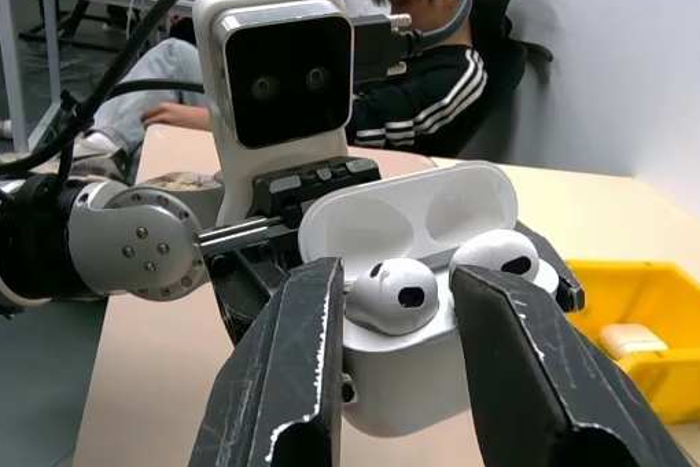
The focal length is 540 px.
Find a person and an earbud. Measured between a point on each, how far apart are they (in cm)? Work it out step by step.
Person: at (439, 81), depth: about 95.8 cm
Earbud: at (393, 291), depth: about 10.5 cm
Difference in the image plane: about 32.9 cm
Depth difference = 95.8 - 10.5 = 85.3 cm
Distance = sqrt(difference in the image plane^2 + depth difference^2) = sqrt(32.9^2 + 85.3^2) = 91.4 cm
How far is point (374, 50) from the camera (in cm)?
18.8
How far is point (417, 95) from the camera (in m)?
0.950
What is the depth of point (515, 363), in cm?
7.1
